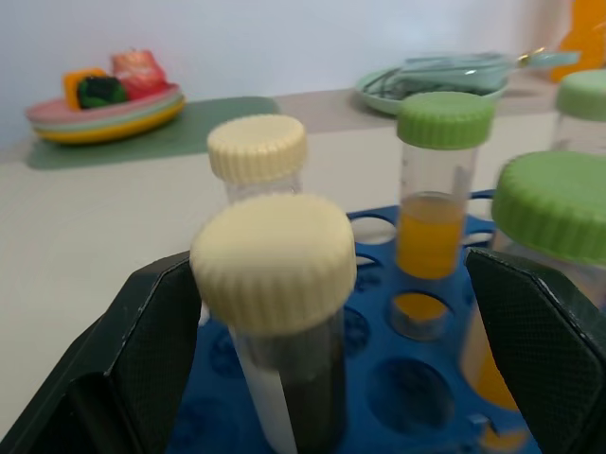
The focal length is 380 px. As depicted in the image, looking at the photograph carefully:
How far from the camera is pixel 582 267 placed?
0.080m

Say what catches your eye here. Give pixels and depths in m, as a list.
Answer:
- cream cap (279, 311): 0.068 m

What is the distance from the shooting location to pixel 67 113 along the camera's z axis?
1.574ft

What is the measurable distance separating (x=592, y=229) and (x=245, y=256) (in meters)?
0.069

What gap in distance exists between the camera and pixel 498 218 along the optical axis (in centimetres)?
9.1

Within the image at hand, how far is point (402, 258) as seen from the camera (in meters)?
0.171

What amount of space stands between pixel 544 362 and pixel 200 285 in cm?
6.5

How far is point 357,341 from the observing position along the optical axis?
0.471 ft

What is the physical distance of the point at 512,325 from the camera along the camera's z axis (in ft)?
0.258

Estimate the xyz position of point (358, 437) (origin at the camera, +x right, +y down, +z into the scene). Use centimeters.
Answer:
(1.6, 6.2, 11.0)

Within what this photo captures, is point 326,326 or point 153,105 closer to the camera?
point 326,326

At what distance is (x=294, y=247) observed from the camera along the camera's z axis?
72 mm

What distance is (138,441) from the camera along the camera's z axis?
0.203ft

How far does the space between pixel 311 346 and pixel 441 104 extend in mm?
100

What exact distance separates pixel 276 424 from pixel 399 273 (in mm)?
95

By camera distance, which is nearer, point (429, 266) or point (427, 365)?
point (427, 365)

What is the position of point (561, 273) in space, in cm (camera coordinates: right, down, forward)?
(5.3, 0.9, 7.6)

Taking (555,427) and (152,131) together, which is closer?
(555,427)
